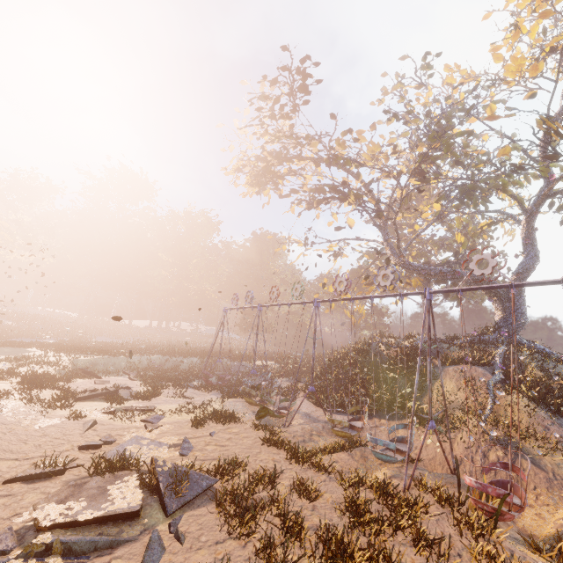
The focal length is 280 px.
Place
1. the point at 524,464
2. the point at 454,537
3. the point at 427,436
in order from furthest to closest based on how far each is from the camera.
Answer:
the point at 427,436, the point at 524,464, the point at 454,537

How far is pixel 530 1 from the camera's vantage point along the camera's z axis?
2373 cm

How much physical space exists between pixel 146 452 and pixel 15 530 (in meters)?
3.76

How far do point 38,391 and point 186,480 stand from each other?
12.2 meters

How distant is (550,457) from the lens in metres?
10.5

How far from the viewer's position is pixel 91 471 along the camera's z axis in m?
7.75

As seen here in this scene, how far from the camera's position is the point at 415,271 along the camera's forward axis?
22609 mm

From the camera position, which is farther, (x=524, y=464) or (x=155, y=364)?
(x=155, y=364)

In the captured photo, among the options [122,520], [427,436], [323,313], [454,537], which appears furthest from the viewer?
[323,313]

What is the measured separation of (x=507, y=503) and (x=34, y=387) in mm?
20138

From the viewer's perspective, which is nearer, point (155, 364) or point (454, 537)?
point (454, 537)

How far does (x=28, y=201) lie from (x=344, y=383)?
6742 centimetres

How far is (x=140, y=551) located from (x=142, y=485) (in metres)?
2.25

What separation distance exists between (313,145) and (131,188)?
62644mm

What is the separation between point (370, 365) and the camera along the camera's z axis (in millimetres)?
18906

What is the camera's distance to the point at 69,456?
848cm

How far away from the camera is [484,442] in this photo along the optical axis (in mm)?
11430

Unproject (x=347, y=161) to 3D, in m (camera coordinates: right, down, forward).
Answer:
(4.38, -7.91, 18.55)

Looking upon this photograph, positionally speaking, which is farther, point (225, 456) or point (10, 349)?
point (10, 349)

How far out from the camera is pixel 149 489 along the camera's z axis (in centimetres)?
691

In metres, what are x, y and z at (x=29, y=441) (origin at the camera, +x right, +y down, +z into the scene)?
(-8.33, 5.28, 9.30)

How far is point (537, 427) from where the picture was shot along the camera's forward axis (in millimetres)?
11812

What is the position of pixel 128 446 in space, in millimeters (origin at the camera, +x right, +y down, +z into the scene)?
(-4998, 5402, 9219)
